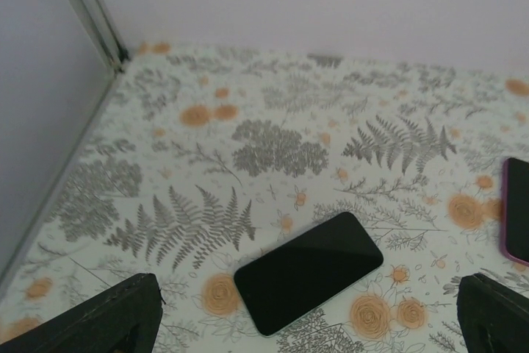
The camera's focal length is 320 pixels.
Prompt: To keep the part of the lilac case at column 505, row 168 in the shot while discarding one half, right or left, which half goes?
Response: Left.

Prompt: Suppose I mirror this picture across its vertical axis. Would the lilac case at column 505, row 168 then appear on the right or left?
Response: Left.

